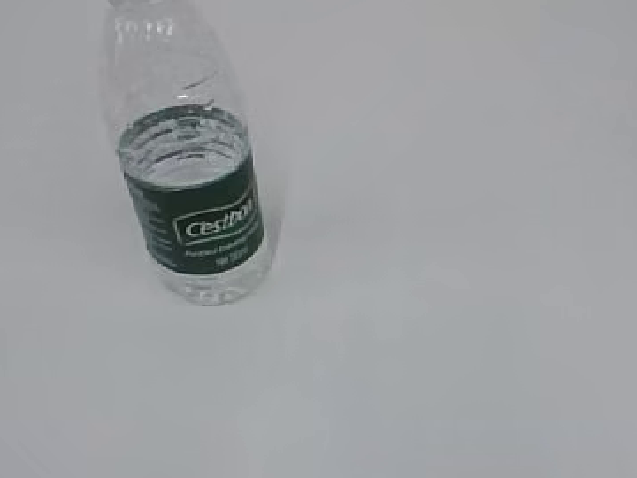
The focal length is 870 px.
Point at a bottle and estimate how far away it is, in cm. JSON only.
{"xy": [188, 146], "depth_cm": 37.0}
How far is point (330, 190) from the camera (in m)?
0.494
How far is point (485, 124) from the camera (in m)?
0.531
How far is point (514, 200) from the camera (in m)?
0.490
